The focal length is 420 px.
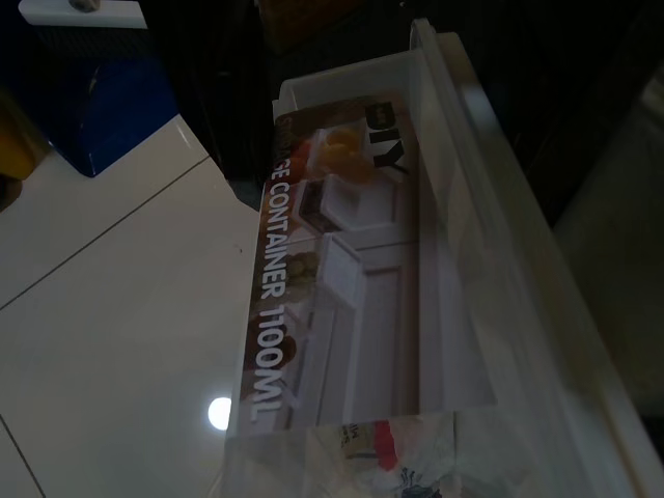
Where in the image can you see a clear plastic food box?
(415, 312)

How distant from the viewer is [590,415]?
75 mm

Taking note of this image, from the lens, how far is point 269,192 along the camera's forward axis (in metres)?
0.09
